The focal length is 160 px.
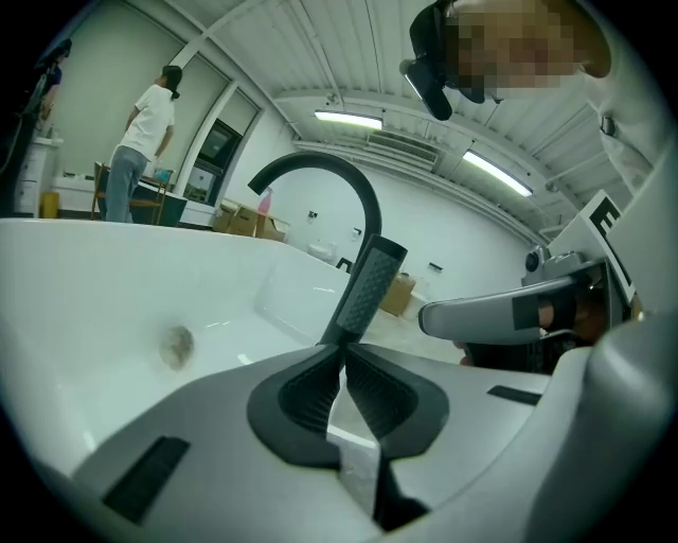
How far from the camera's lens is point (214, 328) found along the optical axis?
2.096ft

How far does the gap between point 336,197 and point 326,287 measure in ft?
9.438

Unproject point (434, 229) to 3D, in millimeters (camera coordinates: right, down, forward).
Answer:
(1859, -785, 2854)

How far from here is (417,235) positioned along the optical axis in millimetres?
2950

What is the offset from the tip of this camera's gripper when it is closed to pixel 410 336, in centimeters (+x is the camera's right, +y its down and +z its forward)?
(86.6, 79.9, 172.0)

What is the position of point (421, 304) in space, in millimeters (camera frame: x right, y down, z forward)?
(1321, 591, 2442)

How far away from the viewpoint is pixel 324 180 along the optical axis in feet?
11.020

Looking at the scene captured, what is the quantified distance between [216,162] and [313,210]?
2.149 m

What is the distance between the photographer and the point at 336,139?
116.72 inches

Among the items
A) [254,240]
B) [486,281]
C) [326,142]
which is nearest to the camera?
[254,240]

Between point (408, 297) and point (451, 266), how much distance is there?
4.472 feet

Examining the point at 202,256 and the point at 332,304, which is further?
the point at 332,304

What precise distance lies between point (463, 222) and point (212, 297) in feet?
12.645

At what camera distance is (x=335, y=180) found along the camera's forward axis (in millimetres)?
3302

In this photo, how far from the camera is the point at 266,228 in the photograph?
2300 millimetres

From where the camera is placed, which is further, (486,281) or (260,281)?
(486,281)

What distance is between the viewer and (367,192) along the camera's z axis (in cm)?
21.0

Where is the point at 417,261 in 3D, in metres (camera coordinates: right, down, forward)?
(1.525, -0.153, 2.986)

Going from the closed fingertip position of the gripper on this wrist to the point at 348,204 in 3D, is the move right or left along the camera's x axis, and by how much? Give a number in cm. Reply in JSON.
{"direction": "right", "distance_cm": 14.1}

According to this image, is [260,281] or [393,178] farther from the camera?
[393,178]

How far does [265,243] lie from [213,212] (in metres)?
2.429

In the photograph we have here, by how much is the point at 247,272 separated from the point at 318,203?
3012 millimetres

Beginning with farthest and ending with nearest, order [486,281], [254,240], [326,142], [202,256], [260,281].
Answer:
[326,142], [486,281], [260,281], [254,240], [202,256]

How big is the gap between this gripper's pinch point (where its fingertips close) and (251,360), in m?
0.741

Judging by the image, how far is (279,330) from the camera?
0.888 metres

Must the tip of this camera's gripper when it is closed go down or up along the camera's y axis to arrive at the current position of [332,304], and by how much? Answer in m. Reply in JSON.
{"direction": "down", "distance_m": 0.168}

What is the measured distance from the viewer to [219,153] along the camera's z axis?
1991mm
